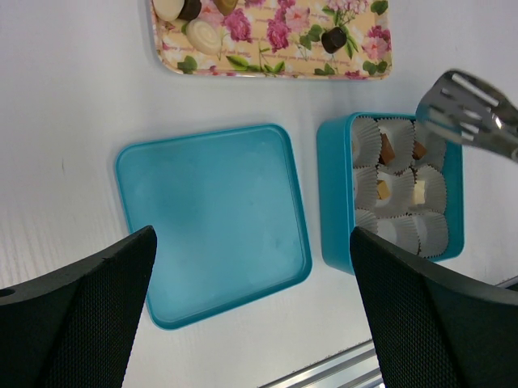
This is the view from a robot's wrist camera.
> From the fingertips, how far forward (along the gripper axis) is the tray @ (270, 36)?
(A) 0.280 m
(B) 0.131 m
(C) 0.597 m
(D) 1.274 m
A
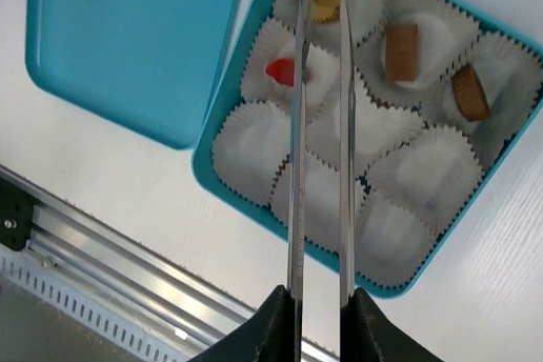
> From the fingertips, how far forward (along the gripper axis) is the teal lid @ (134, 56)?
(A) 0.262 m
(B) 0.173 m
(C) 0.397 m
A
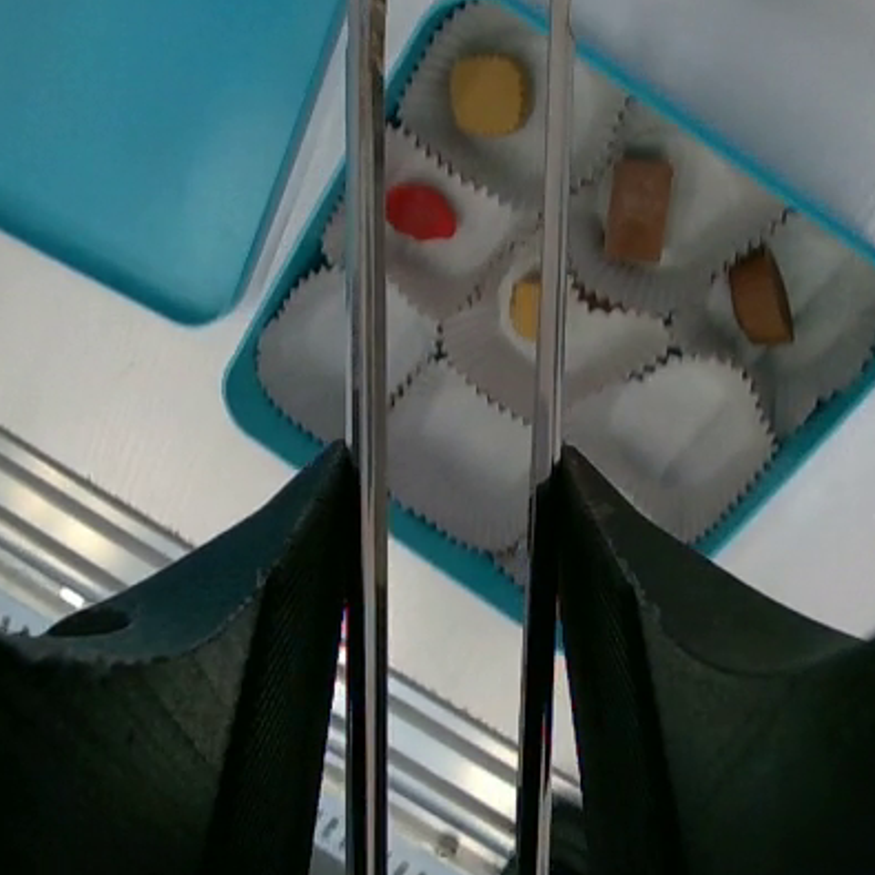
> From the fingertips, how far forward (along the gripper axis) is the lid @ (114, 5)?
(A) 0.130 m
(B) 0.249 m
B
